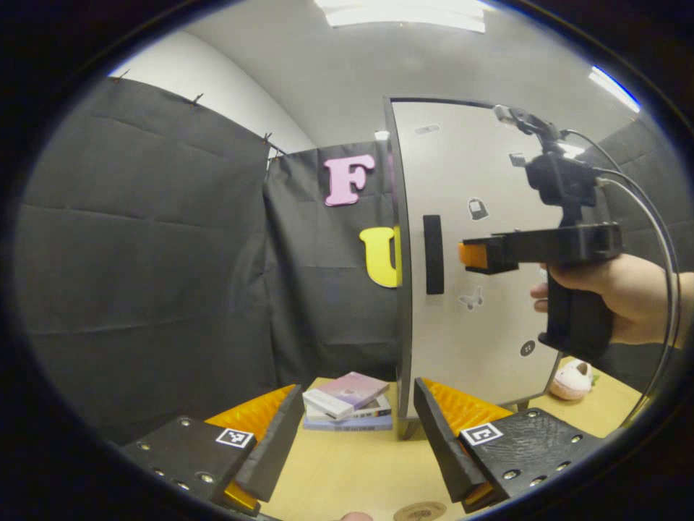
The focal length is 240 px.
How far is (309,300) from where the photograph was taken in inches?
43.16

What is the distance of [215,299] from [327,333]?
0.55 meters

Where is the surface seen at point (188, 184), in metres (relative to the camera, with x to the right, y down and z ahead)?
(-0.672, -0.365, 0.761)

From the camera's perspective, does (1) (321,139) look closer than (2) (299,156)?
No

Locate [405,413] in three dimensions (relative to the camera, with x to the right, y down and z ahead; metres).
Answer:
(0.141, 0.422, 0.434)

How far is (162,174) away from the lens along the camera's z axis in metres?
0.63

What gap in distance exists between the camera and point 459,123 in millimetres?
395

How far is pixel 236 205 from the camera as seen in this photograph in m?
1.03

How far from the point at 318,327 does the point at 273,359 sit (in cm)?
33.2

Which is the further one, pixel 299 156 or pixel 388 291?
pixel 299 156

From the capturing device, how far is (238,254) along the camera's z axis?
1022 mm

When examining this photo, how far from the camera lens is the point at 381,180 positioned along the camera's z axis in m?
1.18

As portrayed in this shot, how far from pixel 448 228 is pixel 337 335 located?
842 millimetres

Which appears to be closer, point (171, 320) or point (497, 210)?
point (497, 210)

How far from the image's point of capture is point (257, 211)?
1171mm

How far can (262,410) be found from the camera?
0.09 meters

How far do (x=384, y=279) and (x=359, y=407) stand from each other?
0.65m
